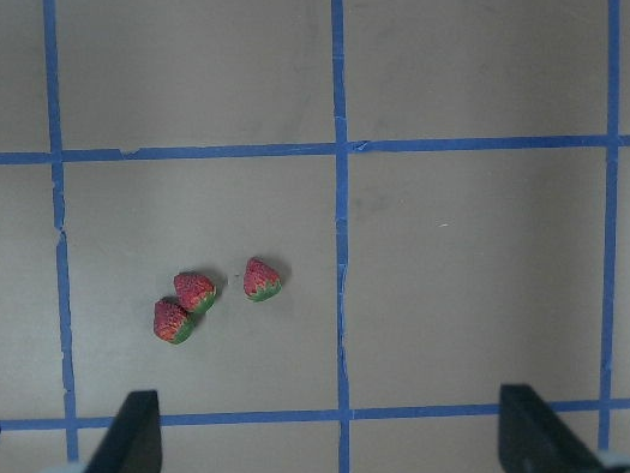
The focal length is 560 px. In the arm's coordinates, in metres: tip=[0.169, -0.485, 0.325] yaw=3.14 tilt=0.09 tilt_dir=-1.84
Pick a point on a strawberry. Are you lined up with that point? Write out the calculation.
Strawberry: pixel (262, 279)
Spot straight below the gripper: (293, 259)
Gap right in the image ≈ -0.027 m
Gap up in the image ≈ -0.012 m
Image right, in the arm's axes = (cos(yaw), sin(yaw)) = (cos(3.14), sin(3.14)) = (-1.000, 0.002)
Image up, in the arm's axes = (-sin(yaw), cos(yaw)) = (-0.002, -1.000)
Move = gap right * image right + gap up * image up = -0.027 * (-1.000, 0.002) + (-0.012) * (-0.002, -1.000) = (0.027, 0.012) m
Goal = tip + move = (0.169, -0.485) + (0.027, 0.012) = (0.196, -0.473) m
Length of the move = sqrt(0.027^2 + 0.012^2) = 0.030 m
Lined up (within 0.02 m)? 0.030 >= 0.02, so no
